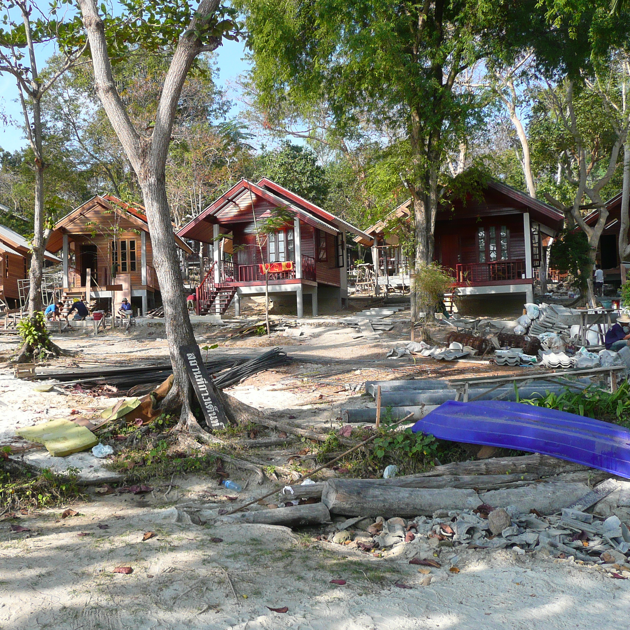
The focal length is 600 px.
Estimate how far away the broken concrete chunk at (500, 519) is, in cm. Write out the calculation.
Edge pixels: (489, 530), (509, 514)
Physical size ≈ 19.4 cm
Apparent size = sqrt((509 - 489)^2 + (530 - 514)^2) = 26 px
Depth = focal length * physical size / apparent size = 600 * 19.4 / 26 = 447.7 cm
